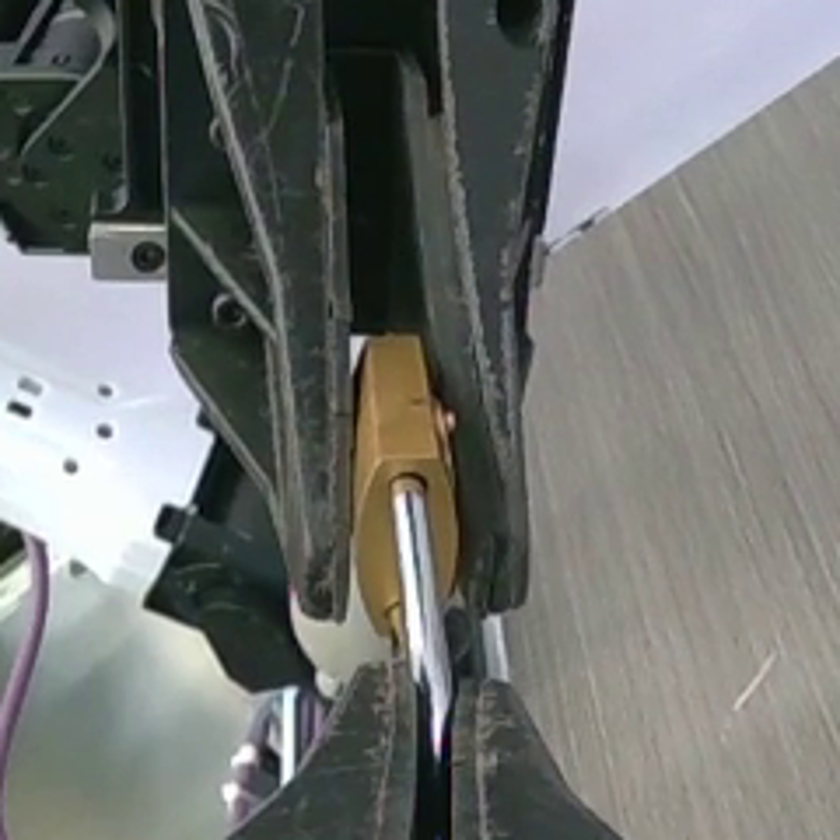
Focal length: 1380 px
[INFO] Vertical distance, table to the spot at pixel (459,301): 11.2 inches
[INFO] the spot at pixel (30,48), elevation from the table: 12.2 inches
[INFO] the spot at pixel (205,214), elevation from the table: 11.8 inches
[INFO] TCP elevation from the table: 11.0 inches
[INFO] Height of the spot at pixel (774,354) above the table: 0.0 inches
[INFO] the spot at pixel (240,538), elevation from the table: 5.4 inches
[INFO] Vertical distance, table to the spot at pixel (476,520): 10.7 inches
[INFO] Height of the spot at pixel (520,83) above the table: 11.5 inches
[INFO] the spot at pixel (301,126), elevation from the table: 12.2 inches
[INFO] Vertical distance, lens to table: 14.7 inches
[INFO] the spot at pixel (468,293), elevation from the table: 11.2 inches
